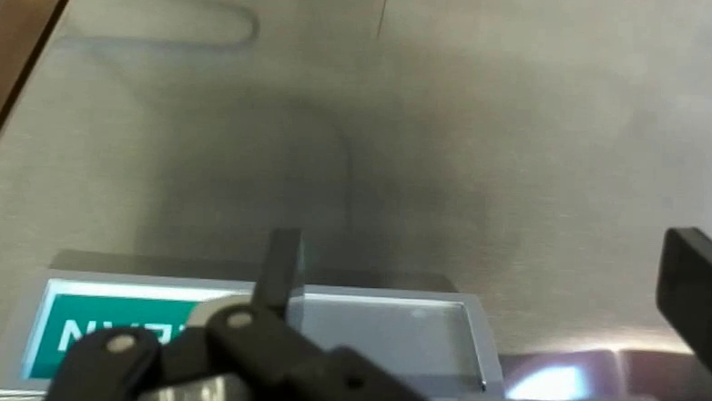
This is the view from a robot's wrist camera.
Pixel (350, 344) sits 256 millimeters from the camera.
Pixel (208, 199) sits 301 millimeters from the camera.
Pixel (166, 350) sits 115 millimeters from the camera.
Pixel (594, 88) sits 460 millimeters from the camera.
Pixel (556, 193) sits 361 millimeters from the camera.
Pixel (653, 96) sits 470 millimeters from the camera.
